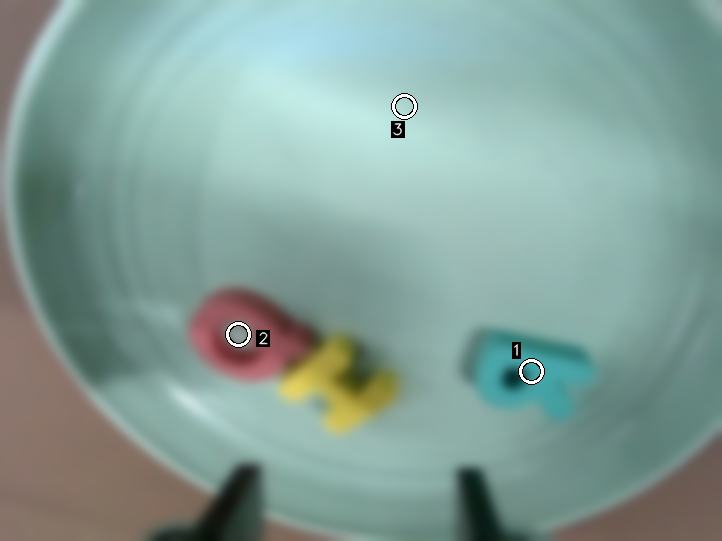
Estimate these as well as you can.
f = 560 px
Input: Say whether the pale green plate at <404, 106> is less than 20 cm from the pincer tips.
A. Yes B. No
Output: A
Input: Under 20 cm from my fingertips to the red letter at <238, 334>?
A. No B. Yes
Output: B
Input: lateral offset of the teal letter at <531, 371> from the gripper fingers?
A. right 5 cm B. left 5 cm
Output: A
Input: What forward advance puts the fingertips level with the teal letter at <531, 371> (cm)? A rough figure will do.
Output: 1 cm
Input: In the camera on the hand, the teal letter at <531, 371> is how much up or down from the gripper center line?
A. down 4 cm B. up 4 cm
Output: B
